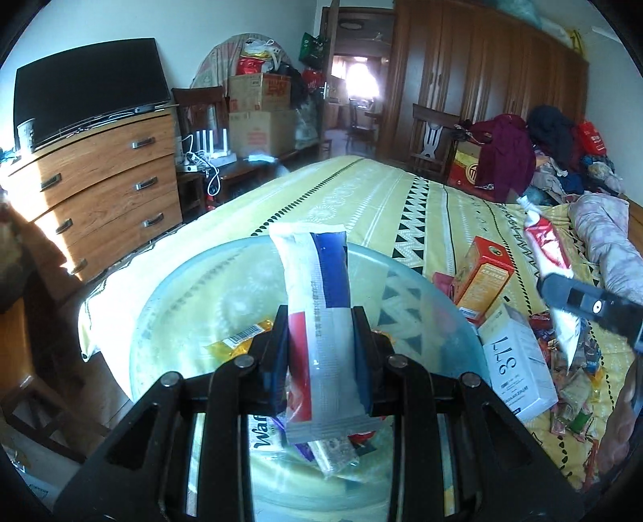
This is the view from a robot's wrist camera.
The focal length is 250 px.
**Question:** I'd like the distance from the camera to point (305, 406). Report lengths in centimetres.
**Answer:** 8.2 centimetres

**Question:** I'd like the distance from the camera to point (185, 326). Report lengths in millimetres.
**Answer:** 301 millimetres

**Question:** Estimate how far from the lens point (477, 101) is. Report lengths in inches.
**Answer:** 54.7 inches

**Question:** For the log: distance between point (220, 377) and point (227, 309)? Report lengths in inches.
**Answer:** 12.3 inches

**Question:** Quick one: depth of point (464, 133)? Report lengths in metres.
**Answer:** 1.343 metres

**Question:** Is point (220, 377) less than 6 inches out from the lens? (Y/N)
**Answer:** Y

